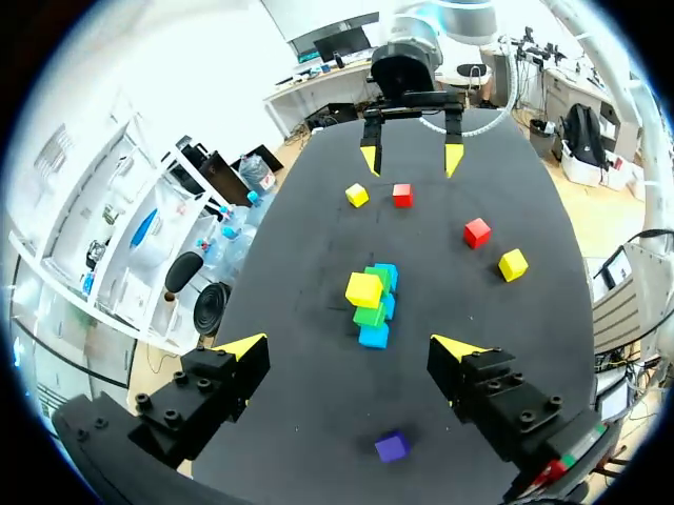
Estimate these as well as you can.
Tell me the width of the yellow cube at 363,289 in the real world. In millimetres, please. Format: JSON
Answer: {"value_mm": 40}
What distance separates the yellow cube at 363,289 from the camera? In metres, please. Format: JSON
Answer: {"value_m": 0.238}
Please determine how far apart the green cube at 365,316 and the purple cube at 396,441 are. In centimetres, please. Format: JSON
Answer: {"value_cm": 16.1}
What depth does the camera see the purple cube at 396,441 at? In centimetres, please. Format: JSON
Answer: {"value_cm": 18.4}
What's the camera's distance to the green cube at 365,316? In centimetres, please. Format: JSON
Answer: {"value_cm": 25.1}
